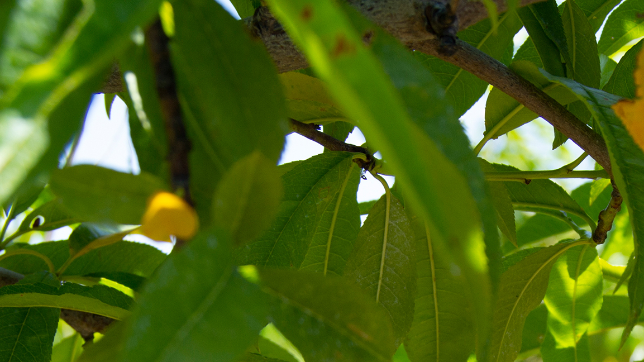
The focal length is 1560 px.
(1) Measure the width of the small twig @ (x=170, y=107) from the image. Use centimeters.
Solution: 0.4 cm
(2) which is deeper the green leaf @ (x=634, y=195) or the small twig @ (x=170, y=107)
(1) the small twig
(2) the green leaf
Solution: 2
